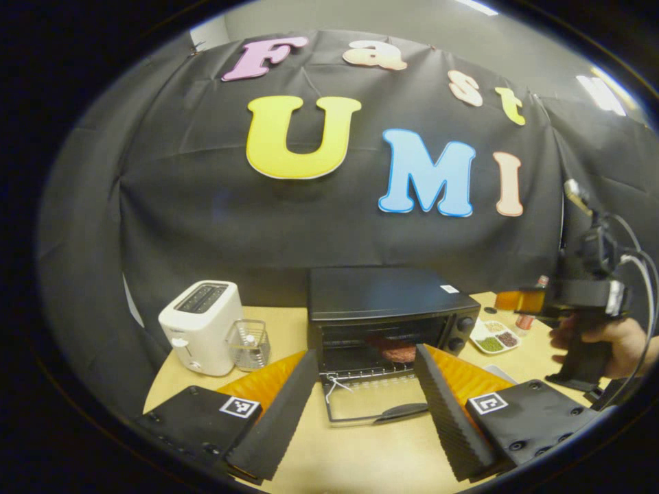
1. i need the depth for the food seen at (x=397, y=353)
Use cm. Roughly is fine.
The distance from the camera to the food seen at (x=397, y=353) is 38 centimetres.
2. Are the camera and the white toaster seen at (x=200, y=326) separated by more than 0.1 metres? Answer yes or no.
yes
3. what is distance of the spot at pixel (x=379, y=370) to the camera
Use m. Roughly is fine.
The spot at pixel (x=379, y=370) appears at a camera distance of 0.39 metres.
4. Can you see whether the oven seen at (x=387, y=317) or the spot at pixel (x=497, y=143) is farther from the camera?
Of the oven seen at (x=387, y=317) and the spot at pixel (x=497, y=143), the camera is farther from the spot at pixel (x=497, y=143).
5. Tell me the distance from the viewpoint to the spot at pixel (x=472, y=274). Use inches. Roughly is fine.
The range from the camera to the spot at pixel (x=472, y=274) is 30 inches.
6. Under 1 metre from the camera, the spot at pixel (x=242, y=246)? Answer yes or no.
yes
